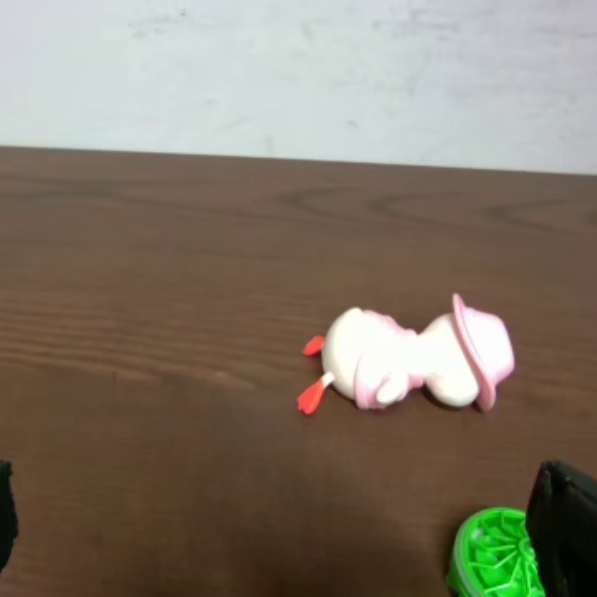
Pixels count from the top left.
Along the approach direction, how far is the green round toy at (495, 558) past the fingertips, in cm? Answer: about 8 cm
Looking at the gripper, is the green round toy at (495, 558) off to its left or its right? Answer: right
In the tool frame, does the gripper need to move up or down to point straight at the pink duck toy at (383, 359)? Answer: down
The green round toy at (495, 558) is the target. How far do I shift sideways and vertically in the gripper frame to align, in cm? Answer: right 10 cm and down 12 cm
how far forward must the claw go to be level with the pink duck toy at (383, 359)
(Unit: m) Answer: about 0.18 m
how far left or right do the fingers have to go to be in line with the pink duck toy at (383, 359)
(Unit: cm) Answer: right 7 cm
